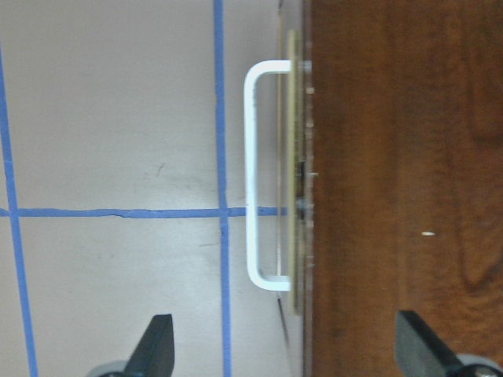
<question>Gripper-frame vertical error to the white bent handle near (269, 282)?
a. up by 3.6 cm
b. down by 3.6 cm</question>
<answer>b</answer>
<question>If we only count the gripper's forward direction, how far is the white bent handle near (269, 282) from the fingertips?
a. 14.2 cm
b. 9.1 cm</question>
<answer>a</answer>
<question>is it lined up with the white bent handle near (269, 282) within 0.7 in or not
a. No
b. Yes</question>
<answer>a</answer>
